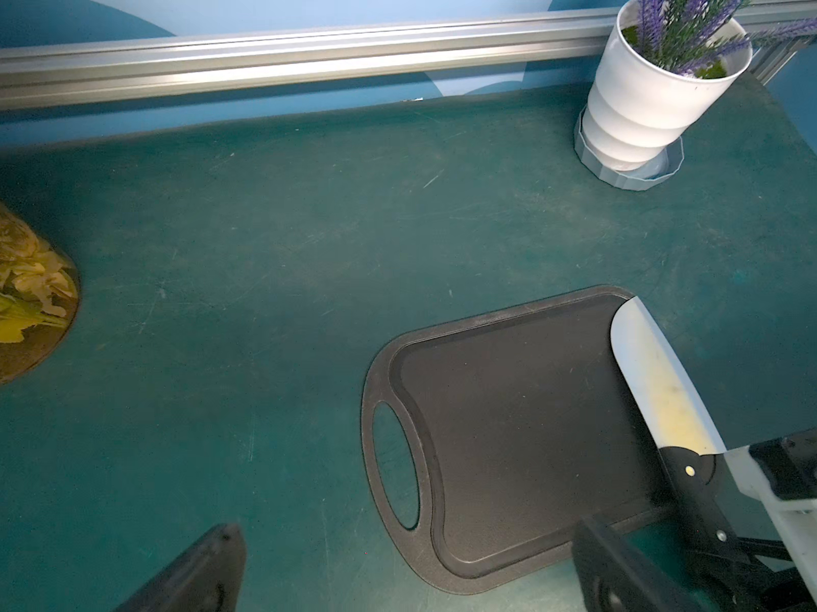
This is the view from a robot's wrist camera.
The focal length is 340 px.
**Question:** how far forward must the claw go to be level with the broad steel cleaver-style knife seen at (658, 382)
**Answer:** 19.6 cm

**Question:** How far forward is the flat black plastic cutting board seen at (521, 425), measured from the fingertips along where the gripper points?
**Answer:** 16.8 cm

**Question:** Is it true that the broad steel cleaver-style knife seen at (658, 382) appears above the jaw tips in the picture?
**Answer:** Yes

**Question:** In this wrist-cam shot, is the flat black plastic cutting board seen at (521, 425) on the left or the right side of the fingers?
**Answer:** Right

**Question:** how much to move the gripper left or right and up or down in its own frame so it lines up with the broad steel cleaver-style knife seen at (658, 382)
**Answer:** 22.9 cm right, 10.0 cm down

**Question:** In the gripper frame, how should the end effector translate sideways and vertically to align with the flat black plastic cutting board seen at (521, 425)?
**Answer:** 9.7 cm right, 12.1 cm down

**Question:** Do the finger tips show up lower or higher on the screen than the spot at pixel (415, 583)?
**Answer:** Higher

